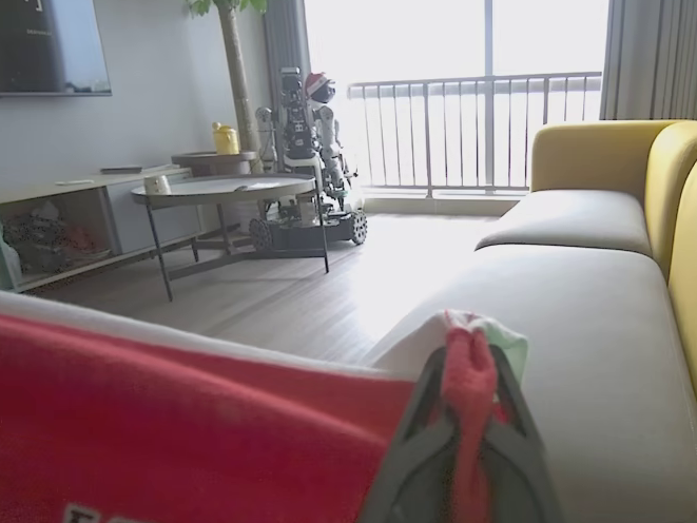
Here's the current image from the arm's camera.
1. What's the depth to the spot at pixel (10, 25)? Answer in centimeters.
Roughly 260.2 cm from the viewpoint.
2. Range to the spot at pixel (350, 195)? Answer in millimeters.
Depth: 3452 mm.
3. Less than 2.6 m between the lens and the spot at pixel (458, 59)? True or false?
False
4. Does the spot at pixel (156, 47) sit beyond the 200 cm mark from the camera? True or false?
True
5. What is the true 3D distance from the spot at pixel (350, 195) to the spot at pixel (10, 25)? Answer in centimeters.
Roughly 177.1 cm.
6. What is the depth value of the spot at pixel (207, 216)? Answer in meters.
Maybe 3.368 m.
